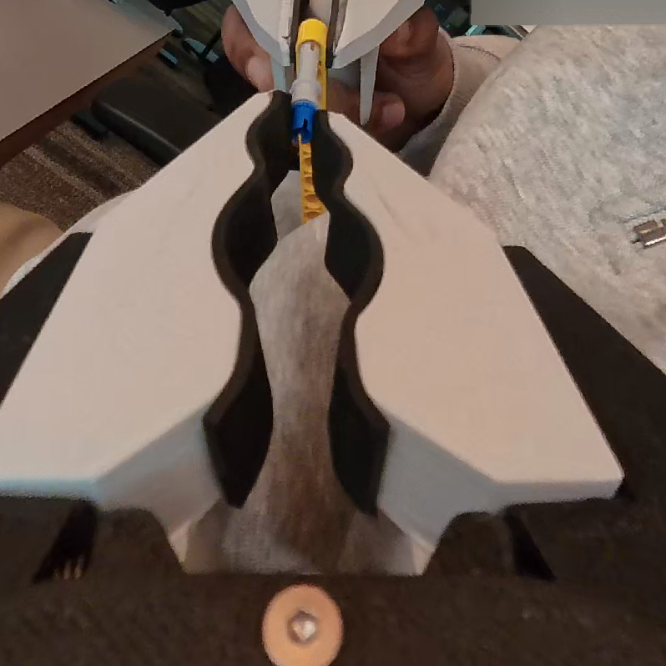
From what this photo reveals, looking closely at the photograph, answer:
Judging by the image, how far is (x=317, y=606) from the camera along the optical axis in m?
0.059

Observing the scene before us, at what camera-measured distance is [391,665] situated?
56 mm

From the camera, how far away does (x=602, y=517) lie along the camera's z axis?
69 millimetres

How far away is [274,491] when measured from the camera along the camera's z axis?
0.183 meters

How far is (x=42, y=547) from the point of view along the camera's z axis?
6.4cm

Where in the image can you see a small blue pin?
(300,122)

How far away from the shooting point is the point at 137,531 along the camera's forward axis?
65mm
